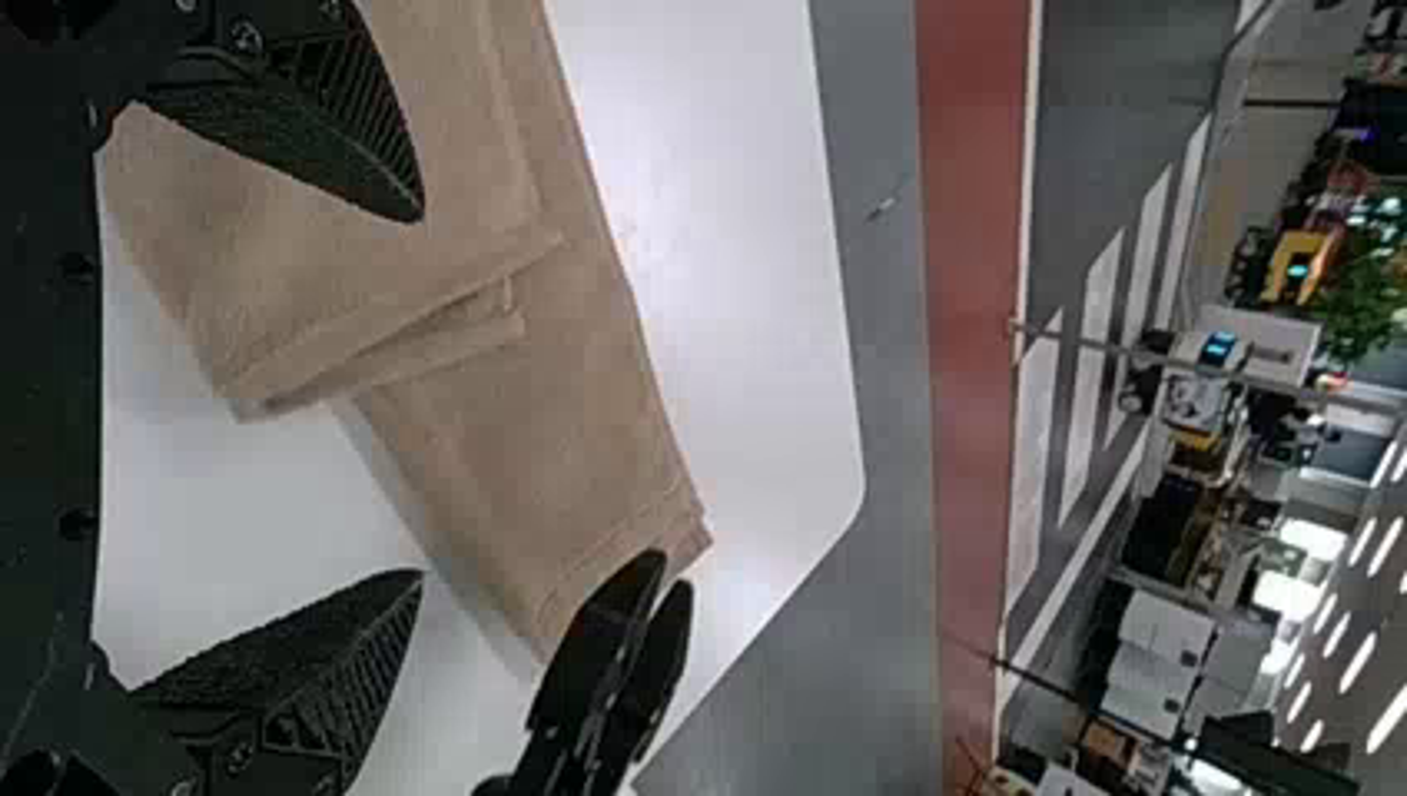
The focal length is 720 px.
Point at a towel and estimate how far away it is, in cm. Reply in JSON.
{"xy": [456, 320], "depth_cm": 35.9}
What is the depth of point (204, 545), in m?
0.31
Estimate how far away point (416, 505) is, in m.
0.39
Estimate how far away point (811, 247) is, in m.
0.58
